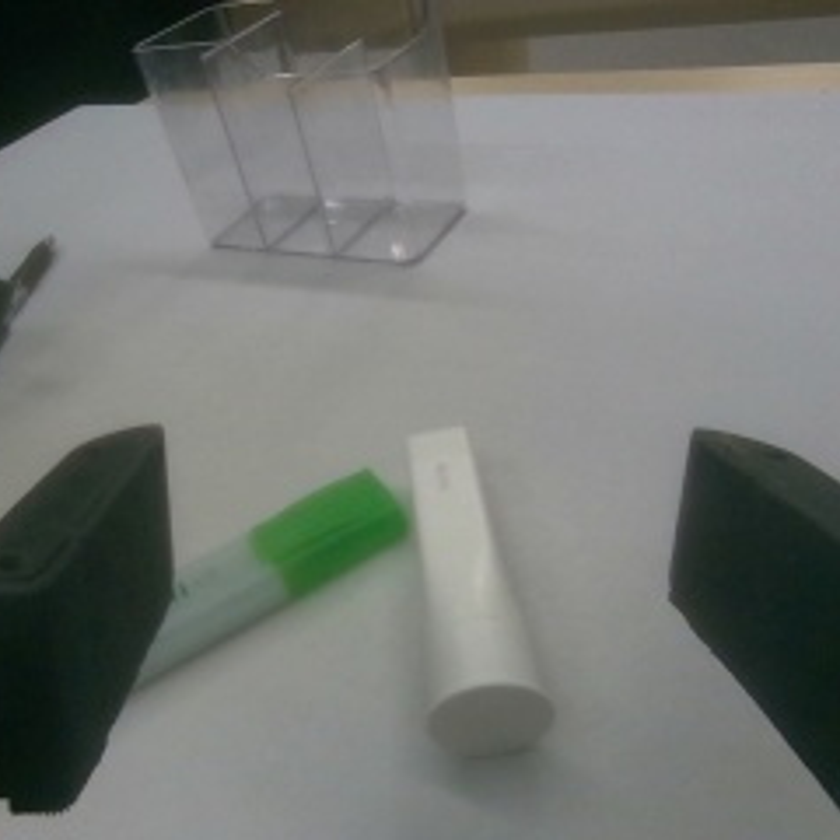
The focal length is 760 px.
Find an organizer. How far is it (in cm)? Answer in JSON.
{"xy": [309, 120], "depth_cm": 31.5}
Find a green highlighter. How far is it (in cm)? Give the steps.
Position in the image: (341, 523)
Endpoints: (237, 539), (275, 606)
Size in the image = sqrt((275 - 237)^2 + (606 - 539)^2) = 77 px
Physical size: about 2.2 cm
Distance = focal length * physical size / size in the image = 760 * 2.2 / 77 = 21.7 cm
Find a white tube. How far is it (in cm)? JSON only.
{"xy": [491, 715], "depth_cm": 15.7}
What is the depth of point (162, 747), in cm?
18.8
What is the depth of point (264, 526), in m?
0.218
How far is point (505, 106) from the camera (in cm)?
46.4
